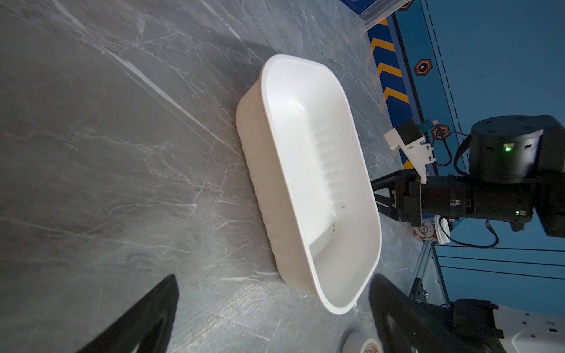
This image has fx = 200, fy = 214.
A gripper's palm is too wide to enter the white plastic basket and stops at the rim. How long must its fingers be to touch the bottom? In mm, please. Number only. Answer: 65
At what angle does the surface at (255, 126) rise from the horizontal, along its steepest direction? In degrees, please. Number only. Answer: 79
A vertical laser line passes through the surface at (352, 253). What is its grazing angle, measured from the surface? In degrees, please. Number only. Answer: 11
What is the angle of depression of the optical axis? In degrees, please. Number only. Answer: 45
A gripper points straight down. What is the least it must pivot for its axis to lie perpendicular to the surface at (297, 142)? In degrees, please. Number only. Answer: 1
